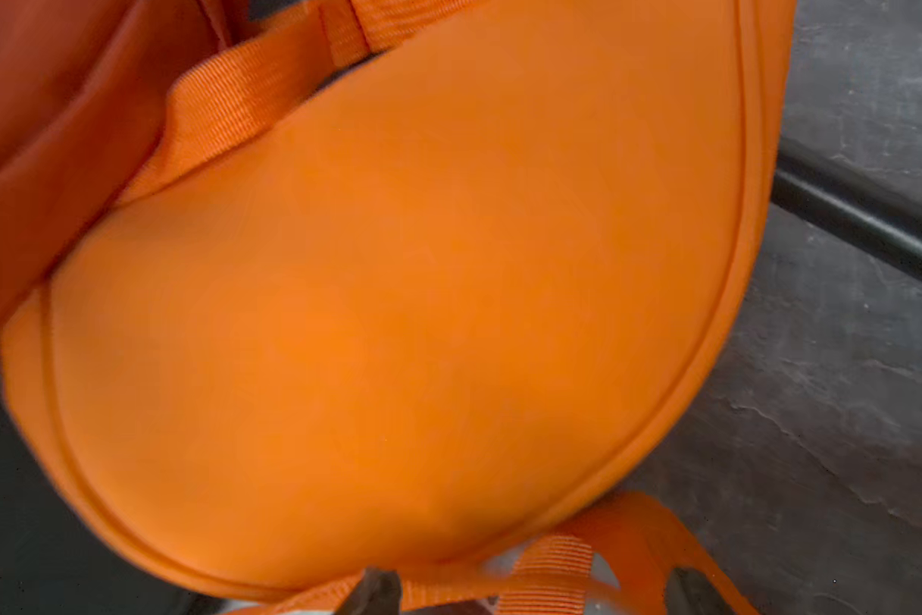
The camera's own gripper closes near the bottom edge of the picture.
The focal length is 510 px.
<question>In order to align with the strap @ (242,90), should the arm translate left or right?
(a) right (b) left</question>
<answer>(b) left</answer>
<question>How much reach is still needed along the approach axis to get level with the strap @ (242,90)?
(a) 2.9 in (b) 4.9 in</question>
<answer>(b) 4.9 in</answer>
